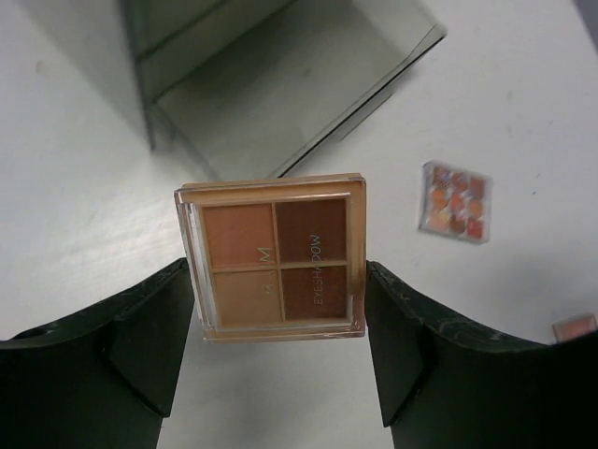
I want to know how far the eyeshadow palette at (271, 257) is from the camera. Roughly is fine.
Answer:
The camera sees the eyeshadow palette at (271, 257) at a depth of 13 centimeters.
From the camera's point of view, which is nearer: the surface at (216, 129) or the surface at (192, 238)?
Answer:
Of the surface at (216, 129) and the surface at (192, 238), the camera is closer to the surface at (192, 238).
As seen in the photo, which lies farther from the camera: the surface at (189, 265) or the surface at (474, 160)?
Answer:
From the camera's viewpoint, the farther of the surface at (189, 265) and the surface at (474, 160) is the surface at (474, 160).
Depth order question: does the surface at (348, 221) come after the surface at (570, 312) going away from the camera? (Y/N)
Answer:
N
